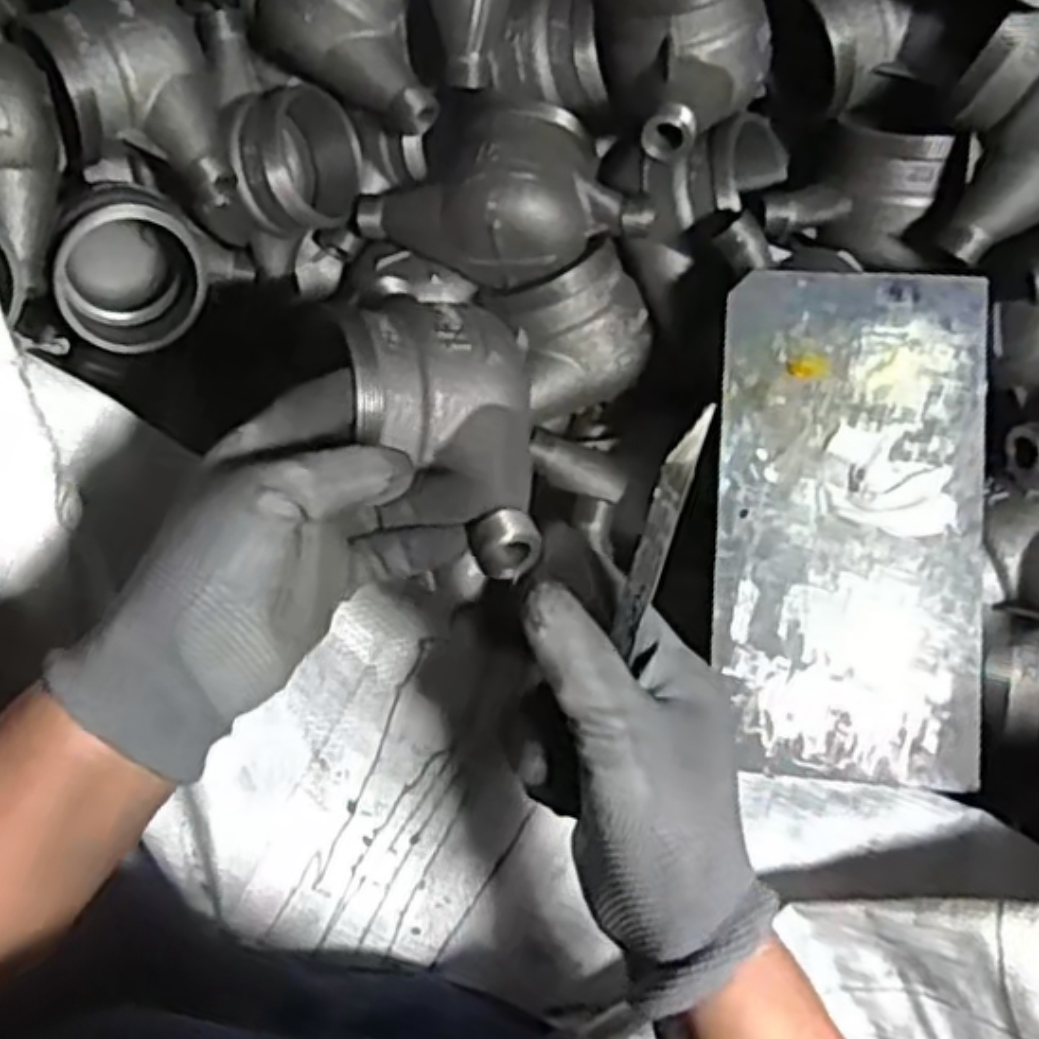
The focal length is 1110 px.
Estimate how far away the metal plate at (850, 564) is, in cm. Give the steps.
Opposite edges: (863, 272), (843, 781)
Real size ≈ 24.2 cm
Apparent size = √((863 − 843)² + (781 − 272)²) = 509 px
Depth = focal length × real size ÷ apparent size = 1110 × 24.2 ÷ 509 = 52.8 cm
